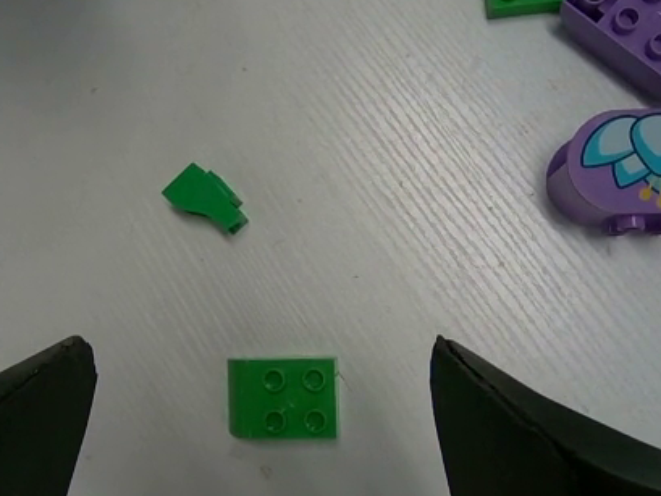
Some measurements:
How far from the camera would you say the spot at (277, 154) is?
Around 0.280 meters.
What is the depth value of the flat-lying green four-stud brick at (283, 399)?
Around 0.249 meters.
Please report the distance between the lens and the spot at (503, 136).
Around 0.272 meters.
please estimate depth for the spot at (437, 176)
Around 0.273 meters.
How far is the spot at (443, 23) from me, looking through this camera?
Around 0.280 meters.
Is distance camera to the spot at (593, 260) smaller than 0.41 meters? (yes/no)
Yes.
